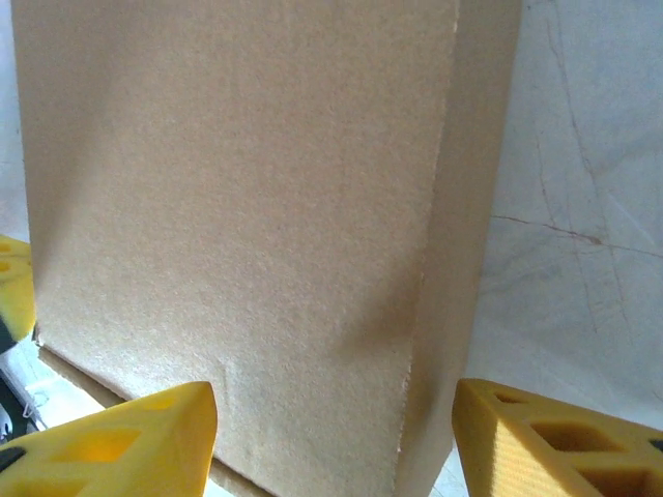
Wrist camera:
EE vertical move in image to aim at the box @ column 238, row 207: up
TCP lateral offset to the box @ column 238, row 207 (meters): left: 0.02
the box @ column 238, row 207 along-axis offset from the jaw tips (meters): 0.02
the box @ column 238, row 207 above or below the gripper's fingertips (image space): above
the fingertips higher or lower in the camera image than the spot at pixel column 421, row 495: higher
